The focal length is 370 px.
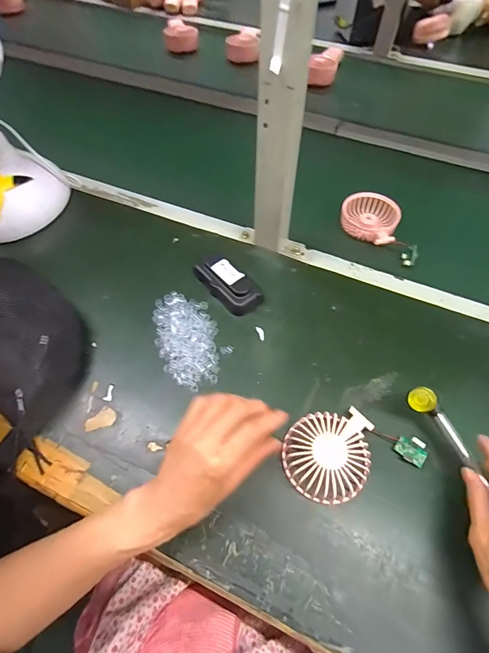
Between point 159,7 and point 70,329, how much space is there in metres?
1.143

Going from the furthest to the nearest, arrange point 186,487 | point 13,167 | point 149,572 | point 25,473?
point 13,167 → point 149,572 → point 25,473 → point 186,487

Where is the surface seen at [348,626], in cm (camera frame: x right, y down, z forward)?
(9.1, 26.2, 32.3)

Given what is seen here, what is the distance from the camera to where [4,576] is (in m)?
0.308

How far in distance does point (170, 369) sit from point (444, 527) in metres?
0.331

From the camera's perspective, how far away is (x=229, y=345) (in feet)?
1.534

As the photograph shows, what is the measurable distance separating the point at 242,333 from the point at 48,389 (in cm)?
23.4

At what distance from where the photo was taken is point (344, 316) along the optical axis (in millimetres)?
489

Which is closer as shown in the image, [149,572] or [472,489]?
[472,489]

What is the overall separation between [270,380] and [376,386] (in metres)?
0.126

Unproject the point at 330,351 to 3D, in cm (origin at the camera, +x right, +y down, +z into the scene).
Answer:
(10.8, 3.1, 46.6)

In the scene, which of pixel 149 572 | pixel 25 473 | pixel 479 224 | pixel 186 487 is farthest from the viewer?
pixel 479 224

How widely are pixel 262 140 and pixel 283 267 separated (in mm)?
172

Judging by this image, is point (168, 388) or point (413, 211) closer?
point (168, 388)

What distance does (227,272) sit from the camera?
0.500 meters

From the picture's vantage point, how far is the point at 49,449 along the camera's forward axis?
405 millimetres

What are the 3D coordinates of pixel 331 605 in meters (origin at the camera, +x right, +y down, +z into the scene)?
(0.078, 0.250, 0.332)

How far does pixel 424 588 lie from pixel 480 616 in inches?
1.90

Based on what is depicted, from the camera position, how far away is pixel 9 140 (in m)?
0.553

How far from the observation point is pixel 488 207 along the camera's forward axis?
100.3 cm

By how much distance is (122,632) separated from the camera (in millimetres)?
392

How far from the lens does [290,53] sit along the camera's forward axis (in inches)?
13.87

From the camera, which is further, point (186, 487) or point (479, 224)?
point (479, 224)
